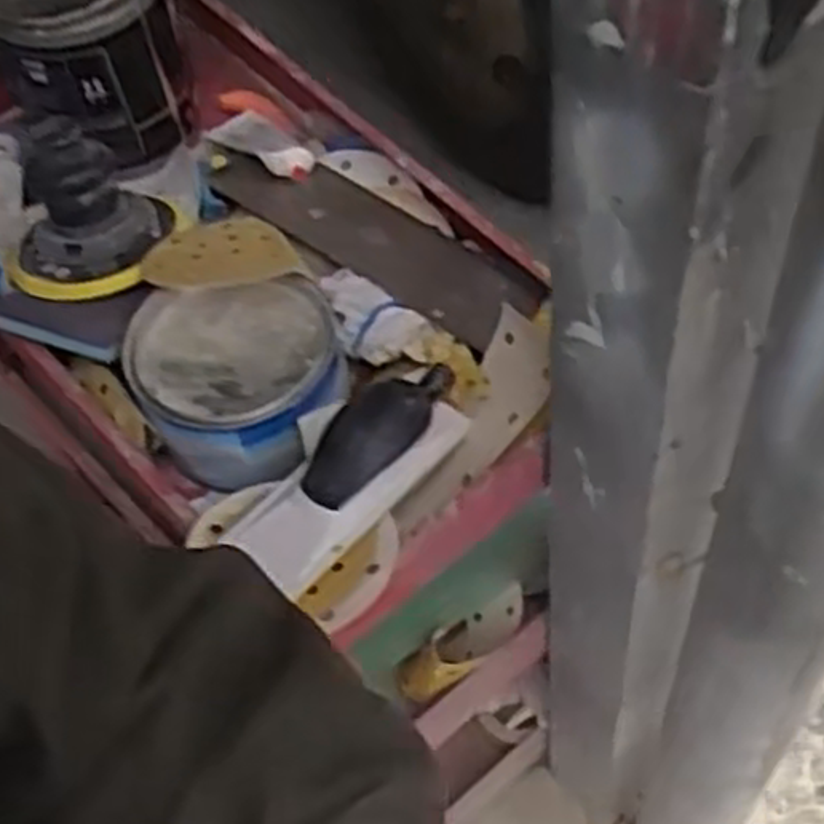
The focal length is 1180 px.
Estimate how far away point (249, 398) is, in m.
0.84
